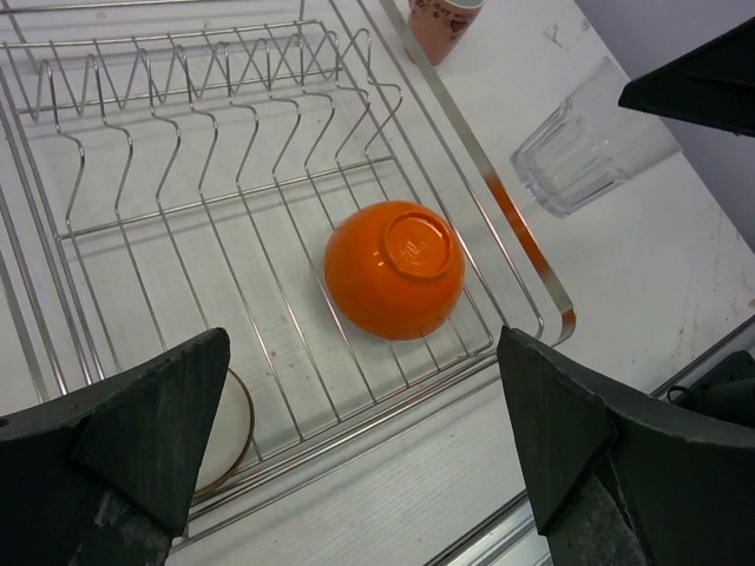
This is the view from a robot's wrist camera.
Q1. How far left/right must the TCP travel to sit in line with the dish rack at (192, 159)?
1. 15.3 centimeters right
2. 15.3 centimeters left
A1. 2. 15.3 centimeters left

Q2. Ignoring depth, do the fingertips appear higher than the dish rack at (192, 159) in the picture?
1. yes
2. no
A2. 2. no

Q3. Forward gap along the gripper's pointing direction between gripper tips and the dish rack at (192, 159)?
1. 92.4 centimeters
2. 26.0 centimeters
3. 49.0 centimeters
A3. 2. 26.0 centimeters

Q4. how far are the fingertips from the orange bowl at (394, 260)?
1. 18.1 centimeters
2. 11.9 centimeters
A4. 1. 18.1 centimeters

